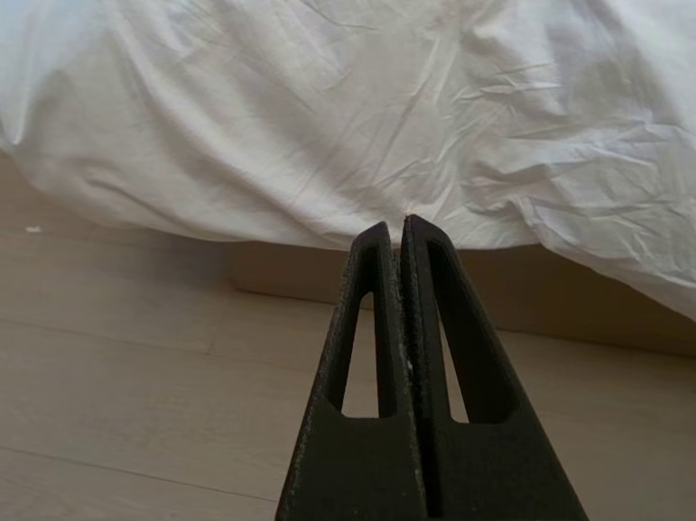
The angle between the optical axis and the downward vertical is 44 degrees.
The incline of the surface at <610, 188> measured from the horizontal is 76 degrees.
